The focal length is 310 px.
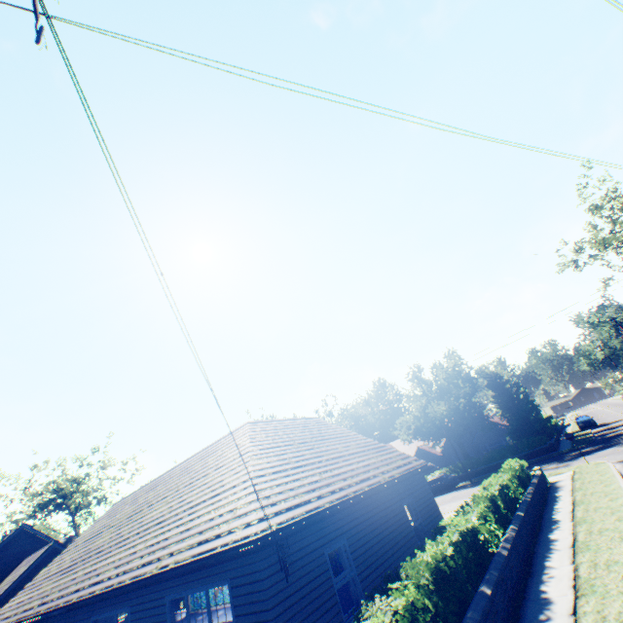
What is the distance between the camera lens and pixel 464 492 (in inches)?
1108

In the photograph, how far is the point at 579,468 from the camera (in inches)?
766

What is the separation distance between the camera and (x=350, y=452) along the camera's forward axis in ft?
45.8

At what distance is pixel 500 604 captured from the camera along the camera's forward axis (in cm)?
718

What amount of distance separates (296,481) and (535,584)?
6.84m

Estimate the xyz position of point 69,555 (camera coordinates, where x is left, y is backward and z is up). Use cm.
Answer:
(1395, -1797, -1407)

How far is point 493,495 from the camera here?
1230 cm

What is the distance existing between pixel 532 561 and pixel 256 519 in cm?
883

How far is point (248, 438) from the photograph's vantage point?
42.3 ft

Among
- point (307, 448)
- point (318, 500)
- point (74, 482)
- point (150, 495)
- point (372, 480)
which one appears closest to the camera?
point (318, 500)

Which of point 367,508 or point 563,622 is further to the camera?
point 367,508

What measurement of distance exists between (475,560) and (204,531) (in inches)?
290

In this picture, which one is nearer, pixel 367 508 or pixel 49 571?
pixel 367 508

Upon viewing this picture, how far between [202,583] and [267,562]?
226 cm

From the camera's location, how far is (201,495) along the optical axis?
11070 millimetres

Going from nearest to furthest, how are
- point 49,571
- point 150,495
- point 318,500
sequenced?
1. point 318,500
2. point 150,495
3. point 49,571

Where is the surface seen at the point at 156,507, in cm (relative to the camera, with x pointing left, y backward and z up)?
(690, -1384, -871)

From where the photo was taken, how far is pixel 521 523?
11.3 metres

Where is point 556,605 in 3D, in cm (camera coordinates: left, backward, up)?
(-550, -700, -661)

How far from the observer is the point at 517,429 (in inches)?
1394

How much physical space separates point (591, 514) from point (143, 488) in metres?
22.4

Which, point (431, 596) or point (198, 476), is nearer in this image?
point (431, 596)

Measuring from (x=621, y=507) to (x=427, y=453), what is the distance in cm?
3891
